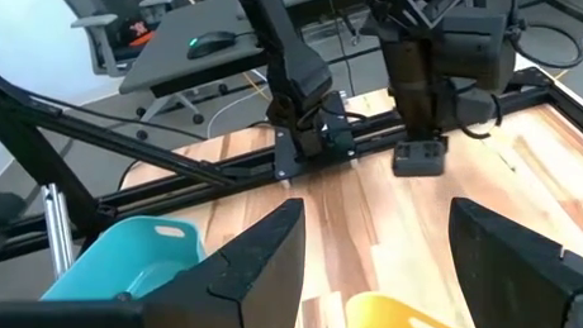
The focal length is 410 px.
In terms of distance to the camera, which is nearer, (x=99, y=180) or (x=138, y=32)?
(x=99, y=180)

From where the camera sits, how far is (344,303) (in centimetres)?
44.2

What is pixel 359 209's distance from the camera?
543 millimetres

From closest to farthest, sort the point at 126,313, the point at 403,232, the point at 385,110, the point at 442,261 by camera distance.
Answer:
1. the point at 126,313
2. the point at 442,261
3. the point at 403,232
4. the point at 385,110

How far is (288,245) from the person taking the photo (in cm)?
8.3

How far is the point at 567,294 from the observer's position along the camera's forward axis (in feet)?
0.182

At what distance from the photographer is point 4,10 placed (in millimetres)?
2929

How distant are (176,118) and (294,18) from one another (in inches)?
87.77

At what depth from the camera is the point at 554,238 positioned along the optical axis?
40.8 cm

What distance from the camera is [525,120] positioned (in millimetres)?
563

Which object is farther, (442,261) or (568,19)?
(568,19)

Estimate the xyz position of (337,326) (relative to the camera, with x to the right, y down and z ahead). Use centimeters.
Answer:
(4.9, 16.5, 42.3)

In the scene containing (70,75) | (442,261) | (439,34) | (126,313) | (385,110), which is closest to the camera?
(126,313)

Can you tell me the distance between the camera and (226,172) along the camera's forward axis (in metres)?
0.653

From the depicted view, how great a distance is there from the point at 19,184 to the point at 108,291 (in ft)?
9.198

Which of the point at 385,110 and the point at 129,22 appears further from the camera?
the point at 129,22

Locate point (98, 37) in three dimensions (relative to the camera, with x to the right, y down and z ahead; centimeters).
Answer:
(-114.0, -76.0, 256.3)

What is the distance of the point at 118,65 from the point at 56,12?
0.901 m

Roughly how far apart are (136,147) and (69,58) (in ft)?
10.154

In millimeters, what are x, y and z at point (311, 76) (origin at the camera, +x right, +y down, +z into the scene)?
(28, -116, 541)

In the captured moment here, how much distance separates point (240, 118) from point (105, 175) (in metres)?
0.851

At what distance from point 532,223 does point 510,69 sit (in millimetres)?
182

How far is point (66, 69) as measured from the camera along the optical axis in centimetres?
326.3
